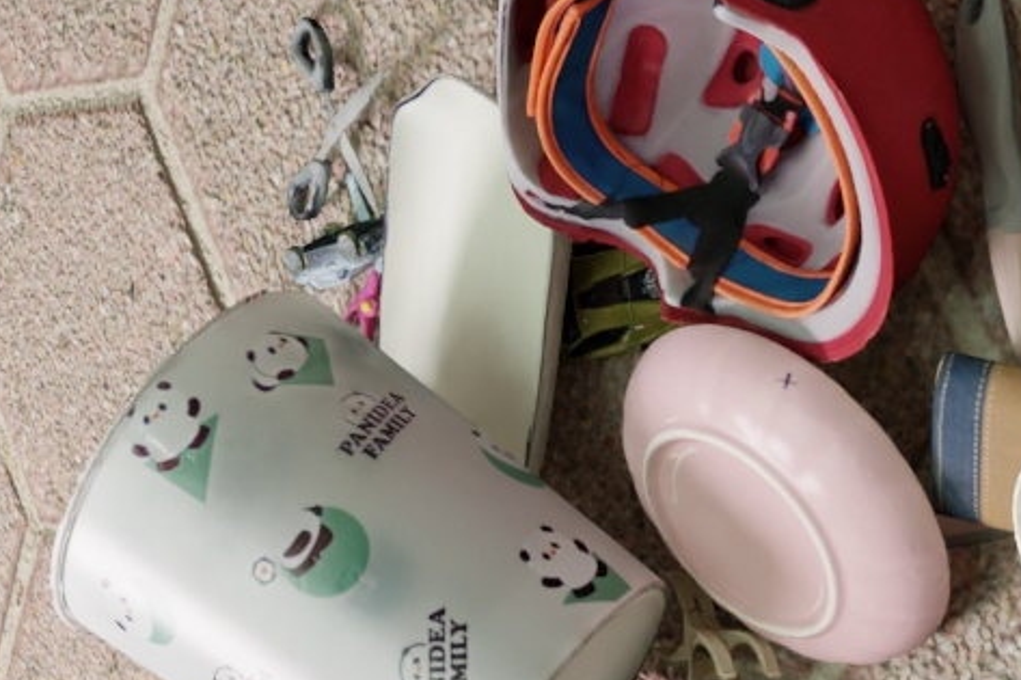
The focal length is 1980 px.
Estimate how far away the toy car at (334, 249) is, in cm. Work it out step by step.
Opposite edges: (287, 273), (385, 227)
Physical size ≈ 6.5 cm
Size in the image = √((385 - 287)² + (273 - 227)²) = 108 px
Distance from the camera = focal length · physical size / size in the image = 1980 · 6.5 / 108 = 119.2 cm
